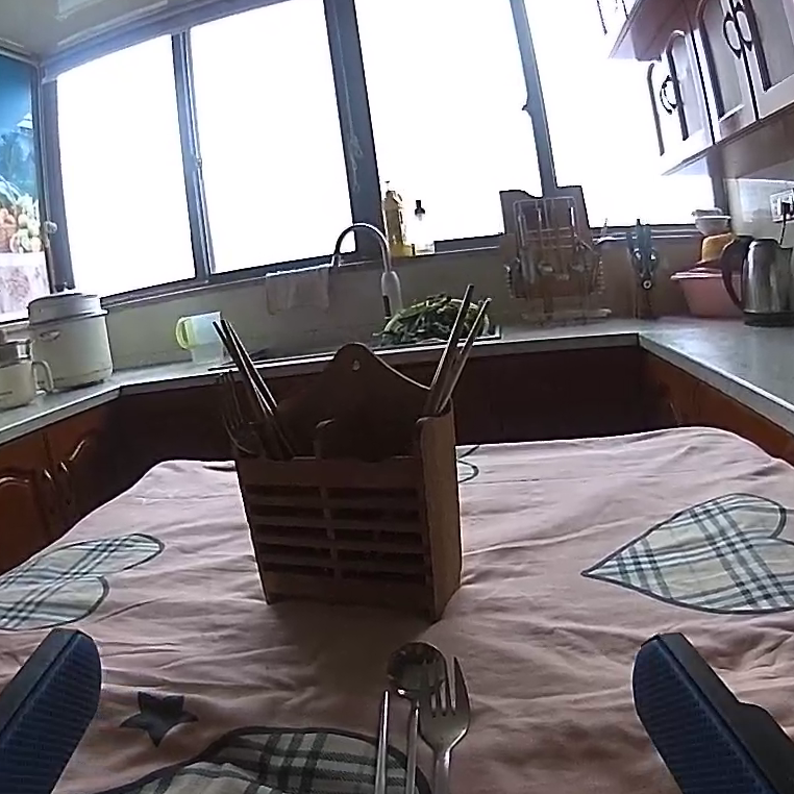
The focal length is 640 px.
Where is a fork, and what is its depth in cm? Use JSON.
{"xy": [444, 717], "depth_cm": 31.8}
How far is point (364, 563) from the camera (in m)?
0.442
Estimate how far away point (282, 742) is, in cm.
31.2
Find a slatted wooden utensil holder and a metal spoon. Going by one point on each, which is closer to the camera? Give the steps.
Slatted wooden utensil holder: pixel (346, 529), depth ≈ 44.3 cm
Metal spoon: pixel (415, 666), depth ≈ 35.3 cm
Comparison: 35.3 < 44.3
Answer: metal spoon
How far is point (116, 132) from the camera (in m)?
2.348
